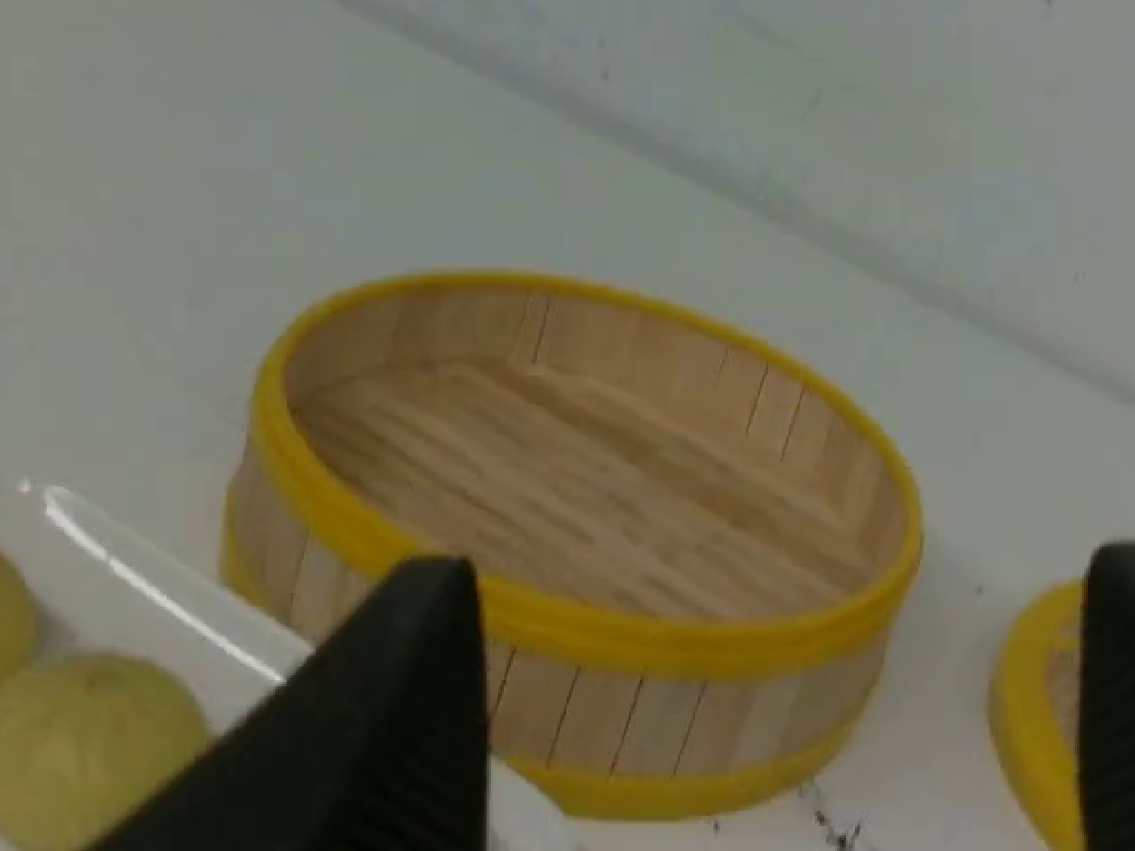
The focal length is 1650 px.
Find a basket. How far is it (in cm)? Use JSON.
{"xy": [522, 420], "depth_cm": 61.3}
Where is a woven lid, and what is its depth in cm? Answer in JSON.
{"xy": [1023, 744], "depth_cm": 53.1}
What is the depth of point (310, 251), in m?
0.76
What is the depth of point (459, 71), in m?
1.08
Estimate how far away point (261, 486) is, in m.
0.49
